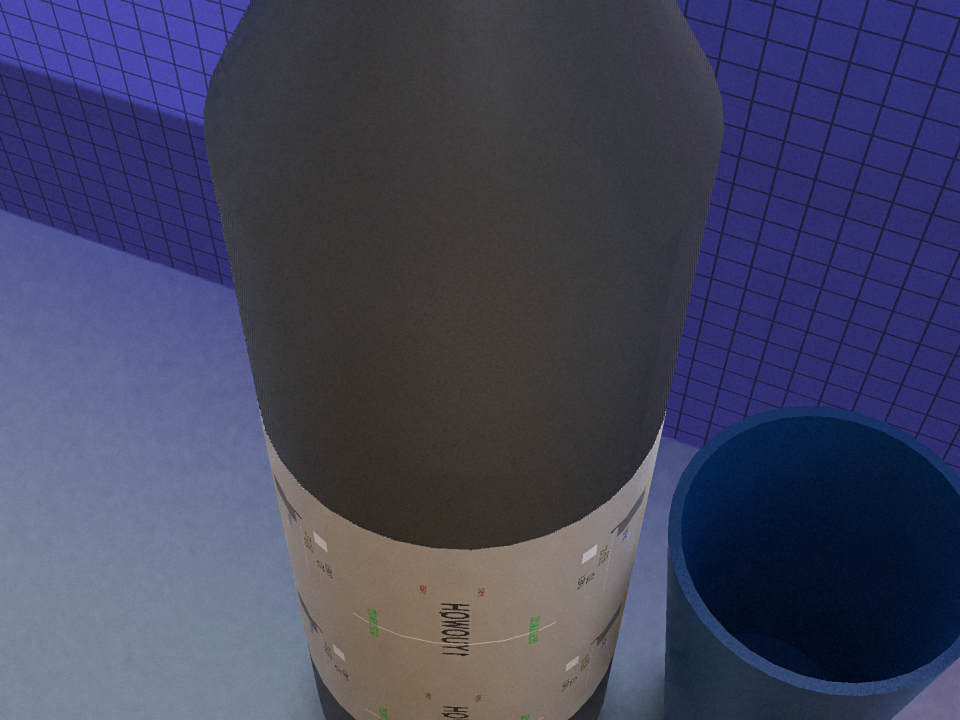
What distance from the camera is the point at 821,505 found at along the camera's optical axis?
38.8 centimetres

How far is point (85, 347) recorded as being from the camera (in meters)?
0.504

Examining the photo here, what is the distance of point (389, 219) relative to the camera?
21.4 centimetres

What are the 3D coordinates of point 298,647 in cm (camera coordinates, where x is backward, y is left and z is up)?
(-44.0, 5.5, -8.8)

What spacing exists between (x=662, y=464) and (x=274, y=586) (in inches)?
5.23

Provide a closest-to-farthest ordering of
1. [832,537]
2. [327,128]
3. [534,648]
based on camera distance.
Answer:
[327,128] < [534,648] < [832,537]

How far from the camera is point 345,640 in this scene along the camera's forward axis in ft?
1.116

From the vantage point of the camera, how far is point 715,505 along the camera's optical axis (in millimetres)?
377

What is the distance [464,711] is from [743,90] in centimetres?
27.6

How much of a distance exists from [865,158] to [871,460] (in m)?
0.198

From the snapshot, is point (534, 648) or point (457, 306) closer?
point (457, 306)

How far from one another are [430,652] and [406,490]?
7.1cm

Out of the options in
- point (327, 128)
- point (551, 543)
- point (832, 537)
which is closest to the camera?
point (327, 128)

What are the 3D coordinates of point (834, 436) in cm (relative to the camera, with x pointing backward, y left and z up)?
(-36.6, -9.0, -1.9)

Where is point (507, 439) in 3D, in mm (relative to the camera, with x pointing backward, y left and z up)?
(-251, -5, -14)

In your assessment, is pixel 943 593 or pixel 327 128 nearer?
pixel 327 128

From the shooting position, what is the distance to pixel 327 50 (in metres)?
0.209

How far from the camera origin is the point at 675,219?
228mm

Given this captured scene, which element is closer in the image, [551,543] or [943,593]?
[551,543]

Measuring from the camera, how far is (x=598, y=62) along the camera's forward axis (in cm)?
20.9

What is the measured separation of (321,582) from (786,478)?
0.131m

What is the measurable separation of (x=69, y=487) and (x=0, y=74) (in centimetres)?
31.3

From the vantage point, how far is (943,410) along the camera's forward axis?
0.627 m
